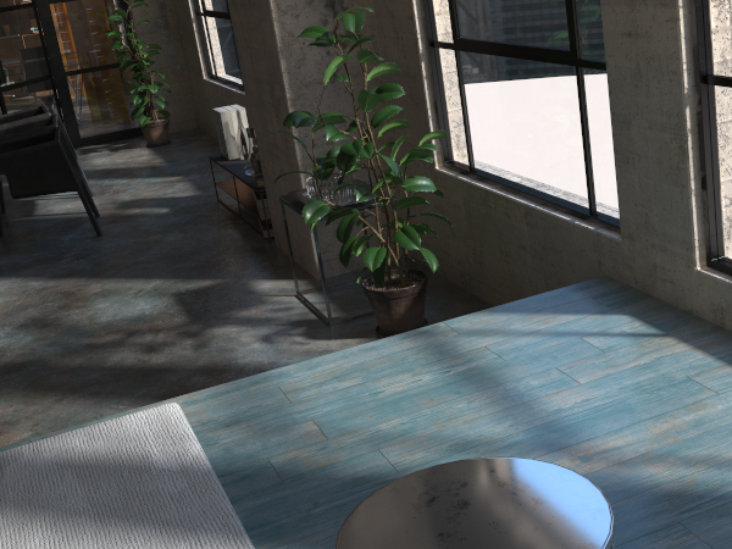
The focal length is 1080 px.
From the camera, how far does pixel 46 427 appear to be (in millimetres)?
4801

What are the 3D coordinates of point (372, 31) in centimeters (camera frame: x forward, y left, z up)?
(594, -4, 134)

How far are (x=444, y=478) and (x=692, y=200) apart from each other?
6.44 ft

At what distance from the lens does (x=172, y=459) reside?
324 centimetres

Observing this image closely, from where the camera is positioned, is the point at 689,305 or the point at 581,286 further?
the point at 581,286

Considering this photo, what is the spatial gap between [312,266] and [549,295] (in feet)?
7.83

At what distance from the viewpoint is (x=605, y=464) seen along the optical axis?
2804 mm

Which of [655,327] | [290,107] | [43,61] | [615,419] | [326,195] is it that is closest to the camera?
[615,419]

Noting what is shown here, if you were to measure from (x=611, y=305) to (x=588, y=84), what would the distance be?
0.87m

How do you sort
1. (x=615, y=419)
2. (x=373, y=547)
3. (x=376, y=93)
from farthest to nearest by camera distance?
1. (x=376, y=93)
2. (x=615, y=419)
3. (x=373, y=547)

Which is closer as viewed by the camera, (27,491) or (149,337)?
(27,491)

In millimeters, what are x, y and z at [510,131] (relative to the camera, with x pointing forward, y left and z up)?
(4835, -653, 647)

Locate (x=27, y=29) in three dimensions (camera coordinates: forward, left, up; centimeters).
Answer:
(1139, 347, 252)

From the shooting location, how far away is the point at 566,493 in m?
1.79

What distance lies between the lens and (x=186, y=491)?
9.98 feet

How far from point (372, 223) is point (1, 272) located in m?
2.74

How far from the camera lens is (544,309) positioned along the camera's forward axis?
393cm

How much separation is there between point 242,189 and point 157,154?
302 cm

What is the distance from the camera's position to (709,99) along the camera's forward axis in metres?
3.40

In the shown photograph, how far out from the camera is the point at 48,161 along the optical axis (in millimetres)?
7730

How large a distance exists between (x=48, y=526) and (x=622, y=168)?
2248mm

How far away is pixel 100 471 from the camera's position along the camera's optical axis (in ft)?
10.6

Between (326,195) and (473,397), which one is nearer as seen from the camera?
(473,397)
